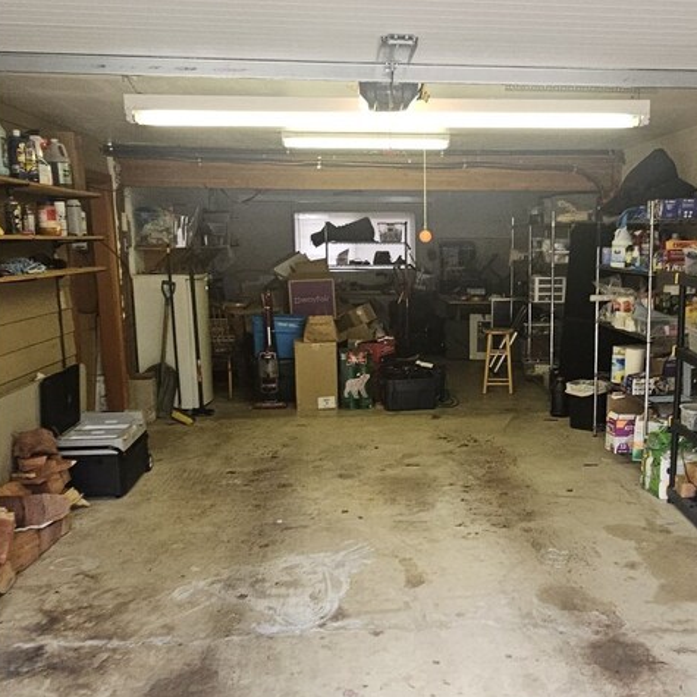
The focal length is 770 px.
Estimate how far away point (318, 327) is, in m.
7.38
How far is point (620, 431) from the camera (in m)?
5.61
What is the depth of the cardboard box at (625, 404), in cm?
573.8
